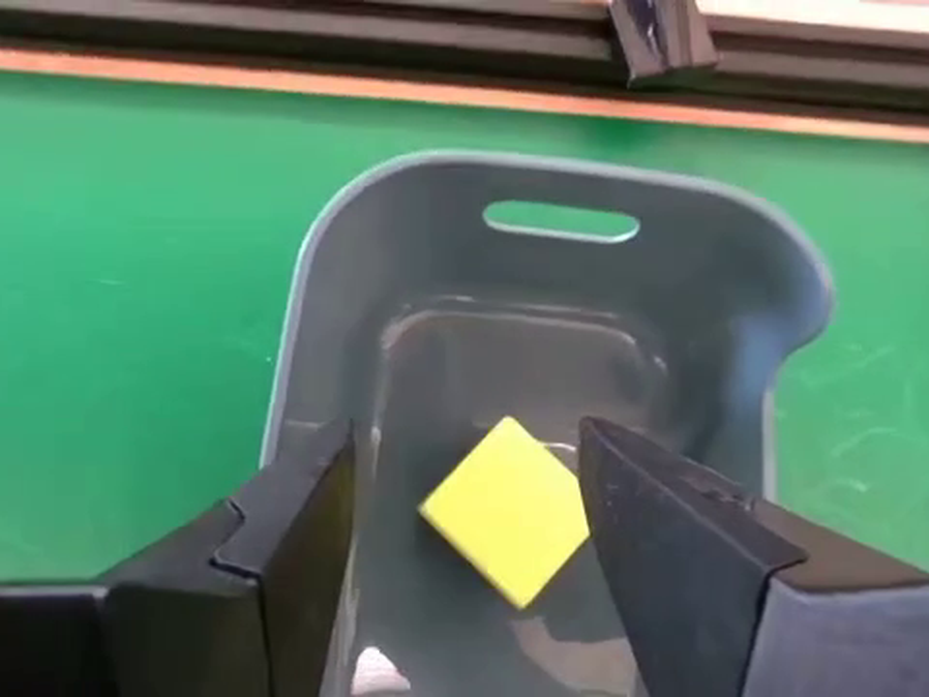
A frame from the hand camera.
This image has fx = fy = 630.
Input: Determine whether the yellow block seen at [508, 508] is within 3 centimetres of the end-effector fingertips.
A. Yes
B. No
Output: B
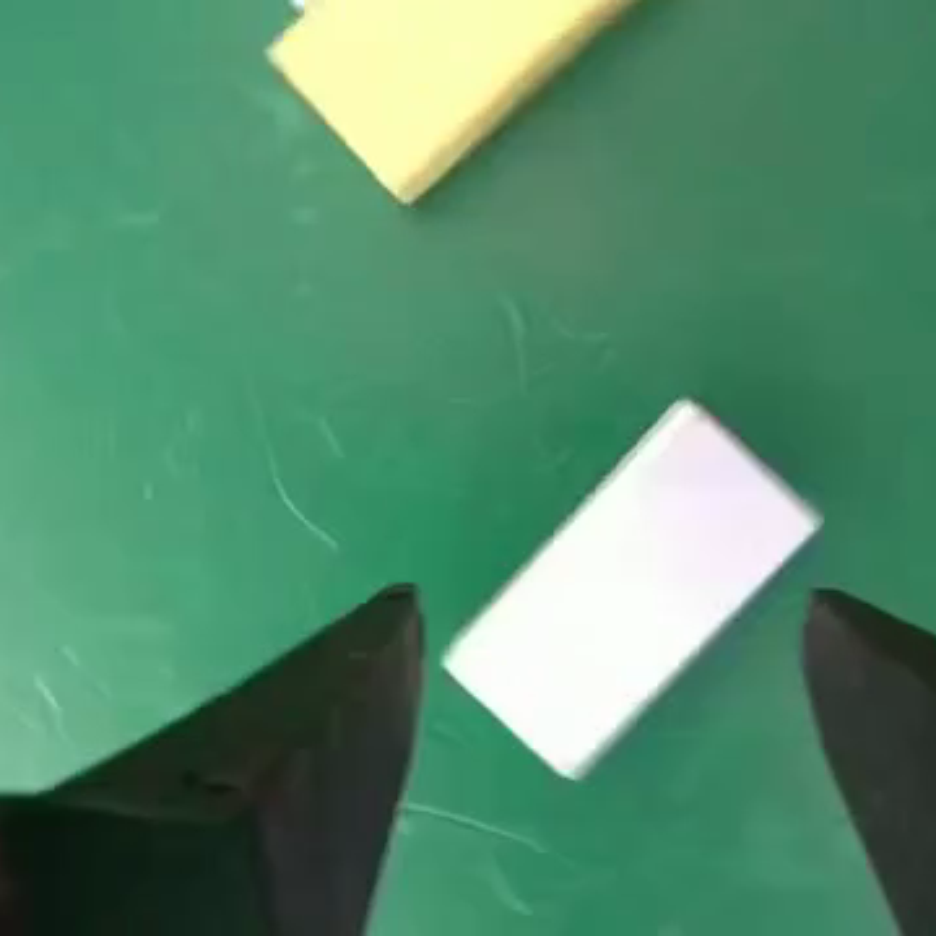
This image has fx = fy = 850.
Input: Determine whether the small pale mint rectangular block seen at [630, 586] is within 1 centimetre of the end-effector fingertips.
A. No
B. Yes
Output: A
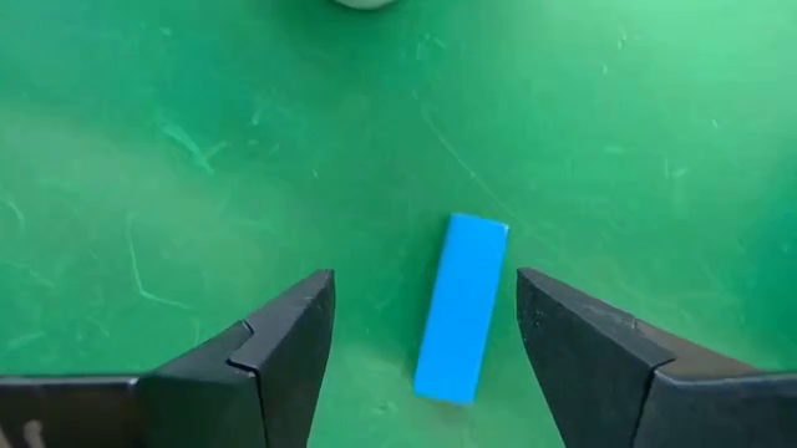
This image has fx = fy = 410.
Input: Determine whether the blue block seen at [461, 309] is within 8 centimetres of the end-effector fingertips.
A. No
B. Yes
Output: B
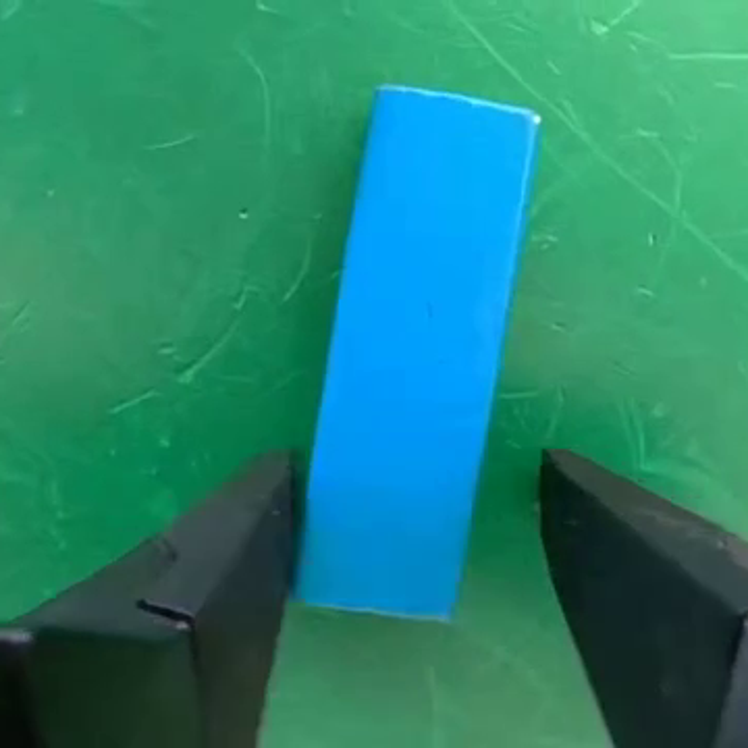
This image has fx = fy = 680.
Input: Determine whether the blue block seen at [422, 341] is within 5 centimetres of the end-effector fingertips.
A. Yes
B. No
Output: A
